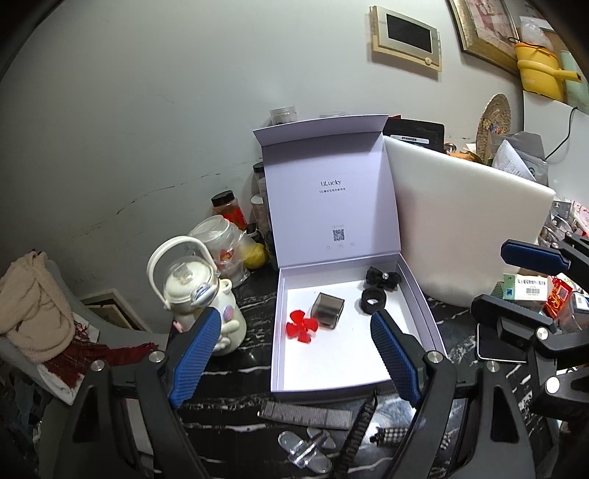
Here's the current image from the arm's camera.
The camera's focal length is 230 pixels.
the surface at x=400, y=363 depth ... 3.0 inches.
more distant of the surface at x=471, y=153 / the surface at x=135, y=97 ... The surface at x=471, y=153.
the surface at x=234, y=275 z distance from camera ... 18.1 inches.
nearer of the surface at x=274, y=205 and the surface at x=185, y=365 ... The surface at x=185, y=365.
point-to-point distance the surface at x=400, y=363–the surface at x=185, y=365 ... 3.3 inches.
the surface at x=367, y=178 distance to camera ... 14.4 inches.
